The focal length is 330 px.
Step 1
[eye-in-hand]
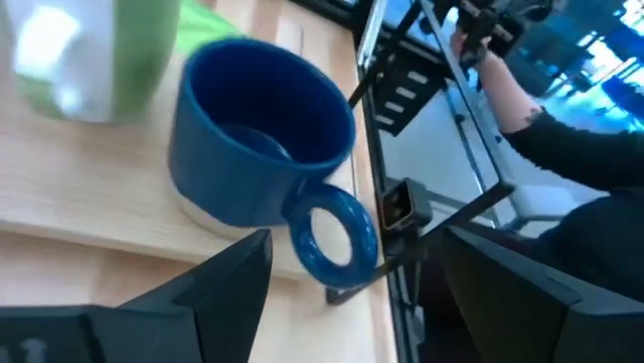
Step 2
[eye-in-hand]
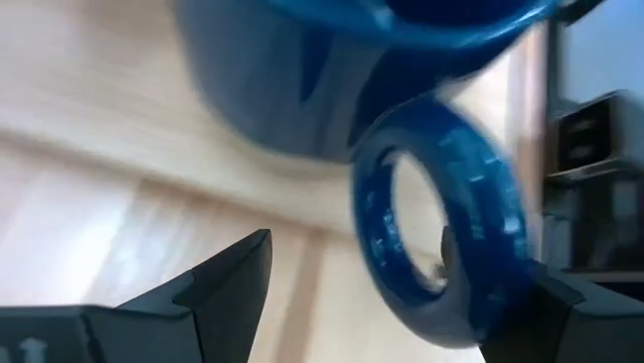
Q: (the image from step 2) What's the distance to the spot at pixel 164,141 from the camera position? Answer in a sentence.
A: The estimated depth of the spot at pixel 164,141 from the camera is 0.129 metres.
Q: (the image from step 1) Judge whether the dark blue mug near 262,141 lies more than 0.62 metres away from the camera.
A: nope
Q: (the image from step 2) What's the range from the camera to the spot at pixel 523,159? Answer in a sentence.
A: From where the picture was taken, the spot at pixel 523,159 is about 0.223 metres away.
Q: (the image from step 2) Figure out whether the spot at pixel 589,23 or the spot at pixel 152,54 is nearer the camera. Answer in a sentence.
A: Of the spot at pixel 152,54 and the spot at pixel 589,23, nearest the camera position is the spot at pixel 152,54.
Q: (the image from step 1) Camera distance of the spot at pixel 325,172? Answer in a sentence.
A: In camera coordinates, the spot at pixel 325,172 has a depth of 0.179 metres.
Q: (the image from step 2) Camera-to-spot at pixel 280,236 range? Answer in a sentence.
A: From where the picture was taken, the spot at pixel 280,236 is about 0.172 metres away.
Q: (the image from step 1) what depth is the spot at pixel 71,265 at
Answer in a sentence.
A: Seen from the camera, the spot at pixel 71,265 lies at a depth of 0.207 metres.
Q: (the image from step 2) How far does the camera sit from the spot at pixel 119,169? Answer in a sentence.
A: Relative to the camera, the spot at pixel 119,169 sits at a depth of 0.163 metres.
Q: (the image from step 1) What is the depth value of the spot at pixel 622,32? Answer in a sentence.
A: The camera's distance to the spot at pixel 622,32 comes out to 2.090 metres.
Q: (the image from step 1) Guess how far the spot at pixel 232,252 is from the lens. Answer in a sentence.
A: From where the picture was taken, the spot at pixel 232,252 is about 0.085 metres away.
